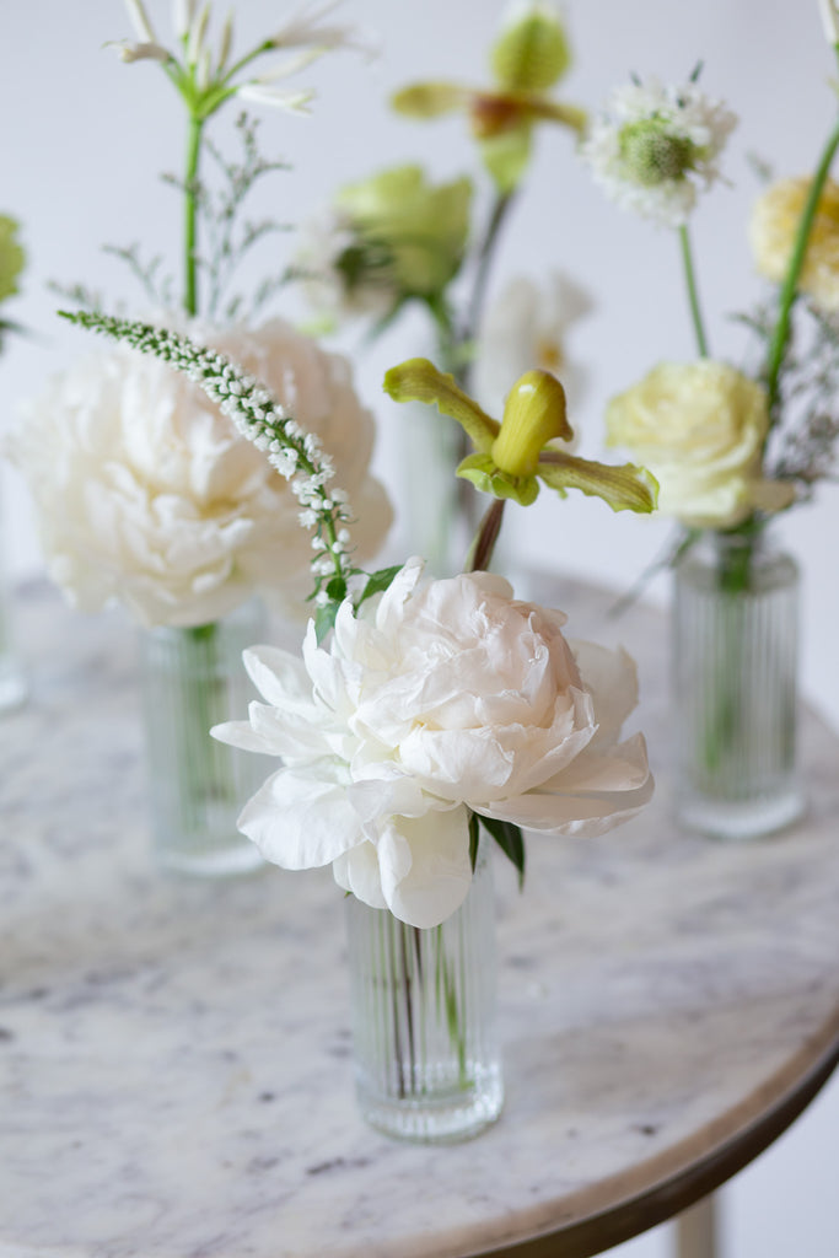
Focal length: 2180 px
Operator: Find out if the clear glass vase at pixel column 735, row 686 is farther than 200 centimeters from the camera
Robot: no
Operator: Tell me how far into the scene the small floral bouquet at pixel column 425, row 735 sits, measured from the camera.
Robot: roughly 55.1 centimeters
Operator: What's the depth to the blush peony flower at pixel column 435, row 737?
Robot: roughly 54.8 centimeters
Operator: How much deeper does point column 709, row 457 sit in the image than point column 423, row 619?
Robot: roughly 17.7 centimeters
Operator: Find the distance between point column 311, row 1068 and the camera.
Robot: roughly 69.1 centimeters
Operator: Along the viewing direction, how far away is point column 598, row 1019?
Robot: roughly 70.9 centimeters
